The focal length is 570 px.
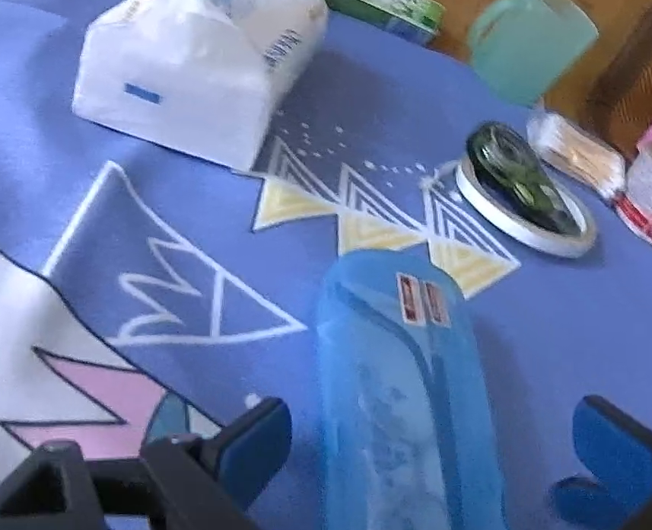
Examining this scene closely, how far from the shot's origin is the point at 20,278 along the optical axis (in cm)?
15.7

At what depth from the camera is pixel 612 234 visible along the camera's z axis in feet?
1.165

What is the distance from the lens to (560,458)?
7.83 inches

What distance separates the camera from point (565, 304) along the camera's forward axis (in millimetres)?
274

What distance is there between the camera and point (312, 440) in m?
0.167

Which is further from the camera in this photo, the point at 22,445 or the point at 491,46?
the point at 491,46

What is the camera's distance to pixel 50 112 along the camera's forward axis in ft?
0.723

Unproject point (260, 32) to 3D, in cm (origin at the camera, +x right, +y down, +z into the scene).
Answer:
(-3.3, -10.4, 24.1)

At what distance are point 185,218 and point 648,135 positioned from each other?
50.5cm

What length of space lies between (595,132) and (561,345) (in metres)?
0.381

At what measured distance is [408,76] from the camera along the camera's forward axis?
1.335ft

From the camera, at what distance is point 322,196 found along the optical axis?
259 mm

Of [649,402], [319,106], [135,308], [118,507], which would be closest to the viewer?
[118,507]

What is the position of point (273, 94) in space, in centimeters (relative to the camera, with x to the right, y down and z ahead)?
(-2.3, -6.9, 22.5)

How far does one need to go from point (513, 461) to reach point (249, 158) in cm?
16.2

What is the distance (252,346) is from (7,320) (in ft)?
0.265

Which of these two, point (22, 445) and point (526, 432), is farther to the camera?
point (526, 432)

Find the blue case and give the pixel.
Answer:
(405, 422)
